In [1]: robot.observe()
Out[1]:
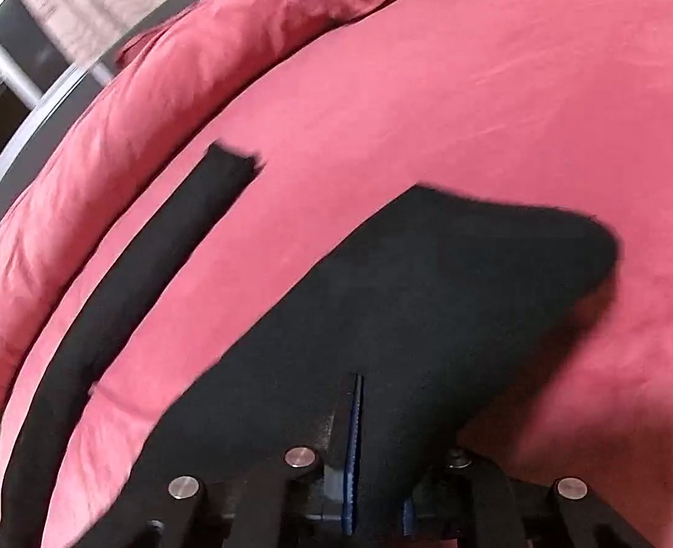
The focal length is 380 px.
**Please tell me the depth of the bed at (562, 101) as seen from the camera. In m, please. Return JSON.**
{"answer_m": 0.20}

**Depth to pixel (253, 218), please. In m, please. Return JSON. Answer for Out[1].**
{"answer_m": 0.30}

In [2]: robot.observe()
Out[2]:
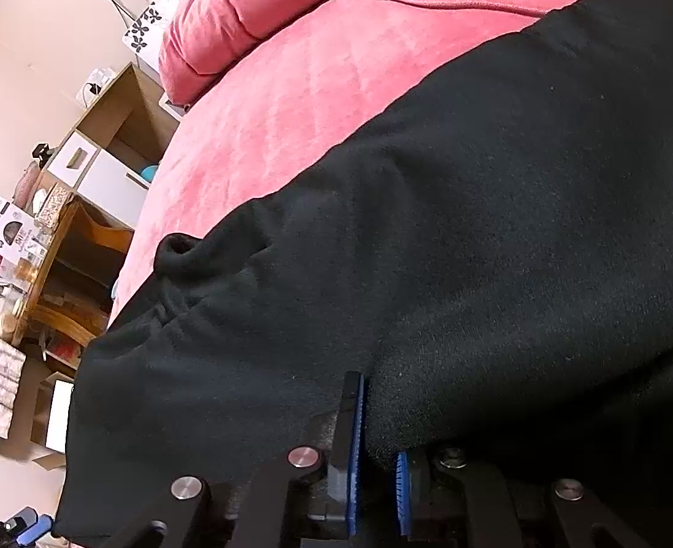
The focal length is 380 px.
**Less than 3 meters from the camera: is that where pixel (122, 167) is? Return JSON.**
{"answer": true}

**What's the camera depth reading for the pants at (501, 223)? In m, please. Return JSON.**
{"answer_m": 0.11}

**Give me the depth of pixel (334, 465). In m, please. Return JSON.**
{"answer_m": 0.08}

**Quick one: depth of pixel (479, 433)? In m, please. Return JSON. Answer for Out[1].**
{"answer_m": 0.12}

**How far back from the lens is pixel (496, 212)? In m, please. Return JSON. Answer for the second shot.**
{"answer_m": 0.11}

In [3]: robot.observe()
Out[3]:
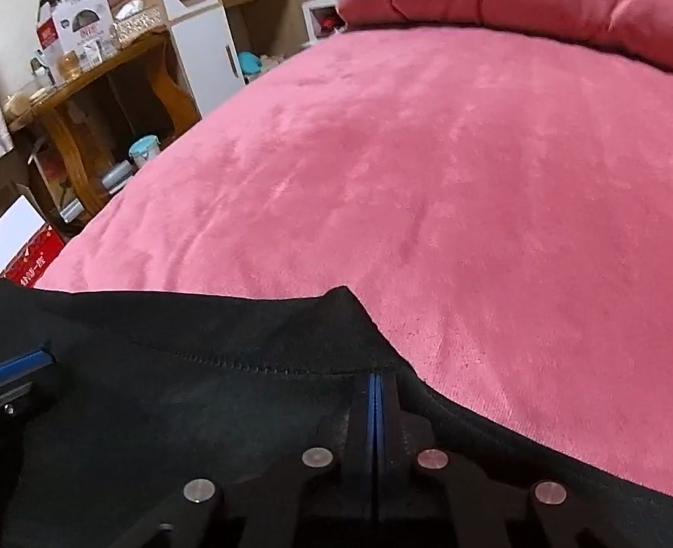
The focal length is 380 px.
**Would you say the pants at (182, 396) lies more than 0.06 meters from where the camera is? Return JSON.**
{"answer": true}

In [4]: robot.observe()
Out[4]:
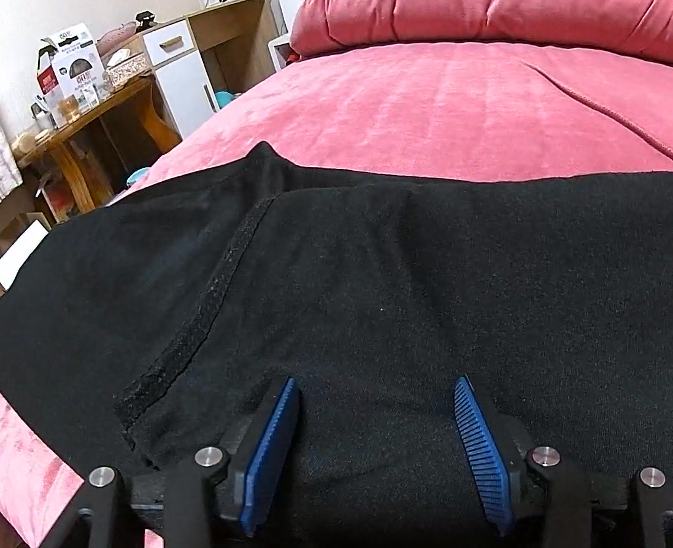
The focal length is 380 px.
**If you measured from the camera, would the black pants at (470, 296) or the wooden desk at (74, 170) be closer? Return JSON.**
{"answer": "black pants"}

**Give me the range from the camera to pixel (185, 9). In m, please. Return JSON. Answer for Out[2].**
{"answer_m": 0.57}

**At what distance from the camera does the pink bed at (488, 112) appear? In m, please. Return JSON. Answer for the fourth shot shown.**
{"answer_m": 0.29}

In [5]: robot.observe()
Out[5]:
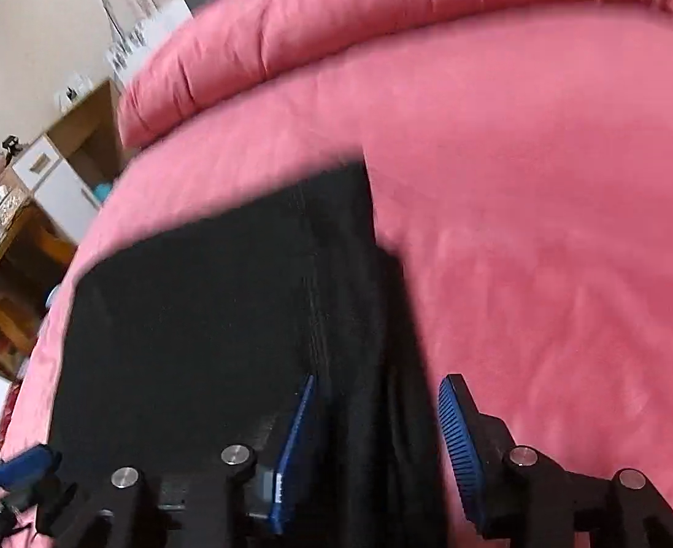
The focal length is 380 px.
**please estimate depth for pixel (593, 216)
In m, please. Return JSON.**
{"answer_m": 0.20}

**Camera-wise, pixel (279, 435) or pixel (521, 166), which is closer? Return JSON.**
{"answer": "pixel (279, 435)"}

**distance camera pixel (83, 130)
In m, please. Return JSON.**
{"answer_m": 1.72}

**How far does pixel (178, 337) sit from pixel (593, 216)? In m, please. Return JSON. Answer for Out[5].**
{"answer_m": 0.28}

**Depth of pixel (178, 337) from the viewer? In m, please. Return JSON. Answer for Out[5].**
{"answer_m": 0.22}

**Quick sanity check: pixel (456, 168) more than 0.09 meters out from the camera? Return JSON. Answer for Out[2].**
{"answer": true}

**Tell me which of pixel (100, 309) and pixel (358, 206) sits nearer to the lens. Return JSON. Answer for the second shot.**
{"answer": "pixel (358, 206)"}

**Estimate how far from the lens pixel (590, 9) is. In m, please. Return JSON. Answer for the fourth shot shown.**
{"answer_m": 0.39}

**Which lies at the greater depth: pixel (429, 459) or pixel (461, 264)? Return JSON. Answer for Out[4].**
{"answer": "pixel (461, 264)"}

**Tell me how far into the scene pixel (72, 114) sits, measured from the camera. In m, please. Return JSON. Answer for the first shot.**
{"answer_m": 1.35}

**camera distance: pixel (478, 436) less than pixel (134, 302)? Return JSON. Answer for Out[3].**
{"answer": true}

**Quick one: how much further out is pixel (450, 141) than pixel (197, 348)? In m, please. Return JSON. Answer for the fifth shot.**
{"answer_m": 0.09}

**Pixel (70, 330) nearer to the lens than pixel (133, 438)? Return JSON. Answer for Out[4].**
{"answer": false}

